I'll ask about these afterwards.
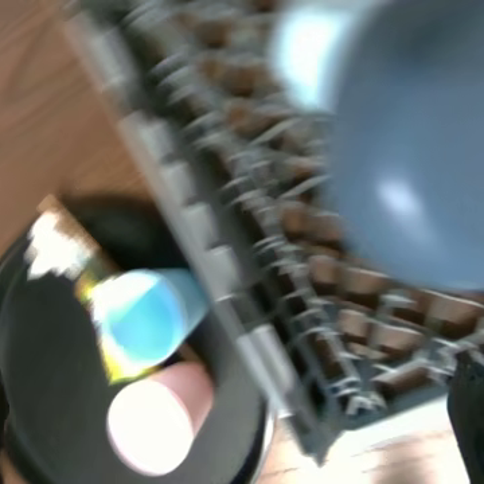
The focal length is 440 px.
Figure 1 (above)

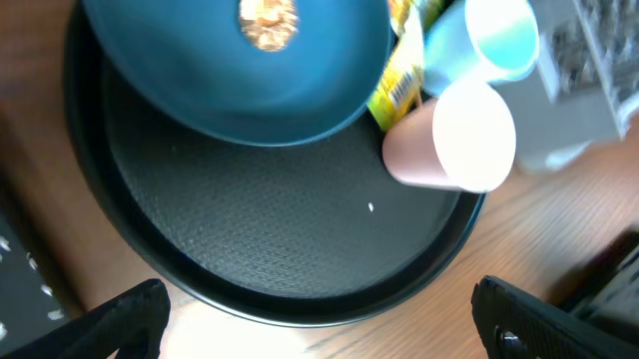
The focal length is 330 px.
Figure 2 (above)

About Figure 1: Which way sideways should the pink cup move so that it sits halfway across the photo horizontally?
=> Right
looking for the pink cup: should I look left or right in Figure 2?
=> Right
